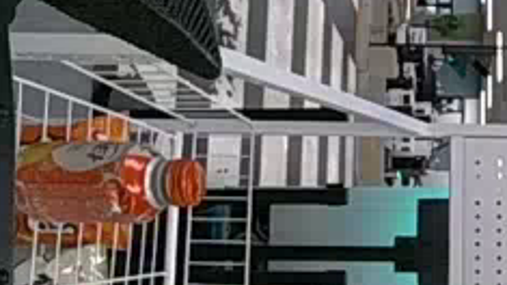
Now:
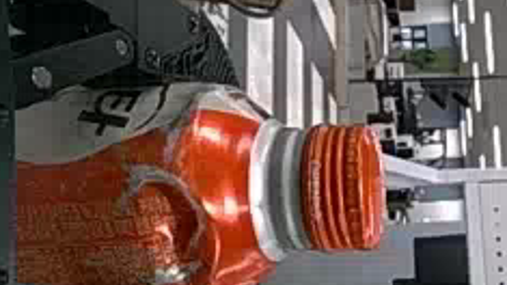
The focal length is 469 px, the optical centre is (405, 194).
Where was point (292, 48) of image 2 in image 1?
[313, 6]
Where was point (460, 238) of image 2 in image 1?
hidden
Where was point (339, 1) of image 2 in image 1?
out of view
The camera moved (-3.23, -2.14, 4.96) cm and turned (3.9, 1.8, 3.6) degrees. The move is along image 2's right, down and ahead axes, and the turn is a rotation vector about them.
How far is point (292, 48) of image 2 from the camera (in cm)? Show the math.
Same point in image 1: (313, 6)
Lens distortion: small
Without the rotation = (313, 6) rotated by (-3.9, -1.8, -3.6) degrees = (290, 47)
Shift in x = 290 − 292 = -2 px, too small to triangulate
Depth ≈ 438.7 cm
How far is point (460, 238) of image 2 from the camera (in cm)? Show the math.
Same point in image 1: hidden, so can't triangulate
Depth ≈ 151.0 cm
